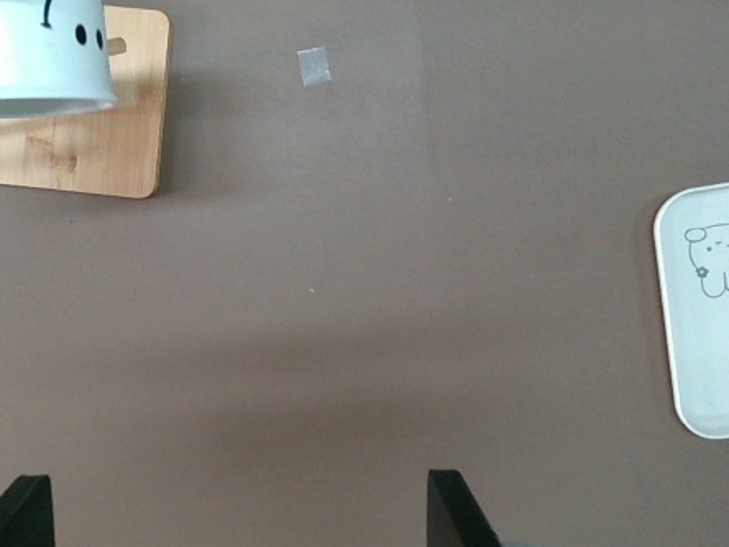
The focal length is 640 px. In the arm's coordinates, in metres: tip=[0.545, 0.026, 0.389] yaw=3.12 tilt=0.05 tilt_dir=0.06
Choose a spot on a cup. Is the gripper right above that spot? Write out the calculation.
Cup: at (4, 10)
Spot straight below the gripper: (296, 276)
Gap right in the image ≈ -0.107 m
Gap up in the image ≈ 0.152 m
Image right, in the arm's axes = (cos(yaw), sin(yaw)) = (cos(3.12), sin(3.12)) = (-1.000, 0.022)
Image up, in the arm's axes = (-sin(yaw), cos(yaw)) = (-0.022, -1.000)
Move = gap right * image right + gap up * image up = -0.107 * (-1.000, 0.022) + 0.152 * (-0.022, -1.000) = (0.104, -0.154) m
Goal = tip + move = (0.545, 0.026) + (0.104, -0.154) = (0.649, -0.128) m
Distance to move = sqrt(0.104^2 + (-0.154)^2) = 0.186 m
Lined up (within 0.02 m)? 0.186 >= 0.02, so no
